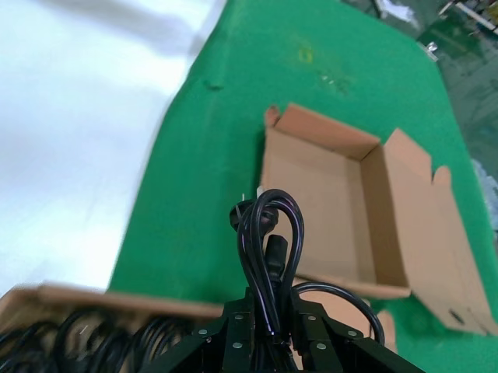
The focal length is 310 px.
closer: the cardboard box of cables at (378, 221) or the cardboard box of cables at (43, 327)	The cardboard box of cables at (43, 327)
